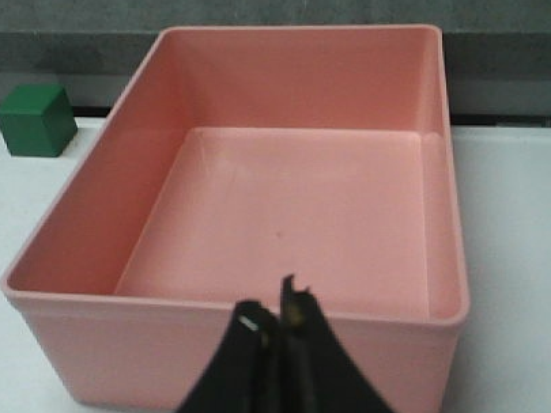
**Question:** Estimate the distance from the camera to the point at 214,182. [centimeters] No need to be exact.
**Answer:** ~57cm

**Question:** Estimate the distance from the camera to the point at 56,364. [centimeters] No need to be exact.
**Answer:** ~39cm

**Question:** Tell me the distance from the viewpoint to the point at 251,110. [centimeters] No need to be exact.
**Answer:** ~62cm

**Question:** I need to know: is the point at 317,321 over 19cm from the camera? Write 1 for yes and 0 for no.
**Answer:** 0

